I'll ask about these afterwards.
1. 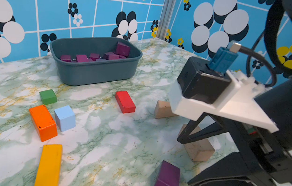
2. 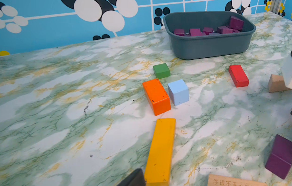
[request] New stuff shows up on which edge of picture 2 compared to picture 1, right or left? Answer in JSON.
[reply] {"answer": "left"}
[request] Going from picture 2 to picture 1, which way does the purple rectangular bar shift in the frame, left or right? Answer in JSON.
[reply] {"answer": "left"}
